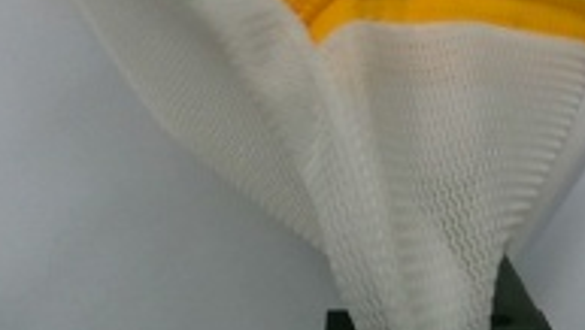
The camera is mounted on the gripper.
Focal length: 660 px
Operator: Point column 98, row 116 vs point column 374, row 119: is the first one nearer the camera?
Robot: No.
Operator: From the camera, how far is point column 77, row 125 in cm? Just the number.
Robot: 14.9
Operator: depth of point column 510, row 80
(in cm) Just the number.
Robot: 9.8
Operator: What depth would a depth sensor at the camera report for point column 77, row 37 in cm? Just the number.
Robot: 15.9
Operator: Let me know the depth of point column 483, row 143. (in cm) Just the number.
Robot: 9.2
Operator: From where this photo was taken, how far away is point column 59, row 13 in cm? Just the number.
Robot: 16.3
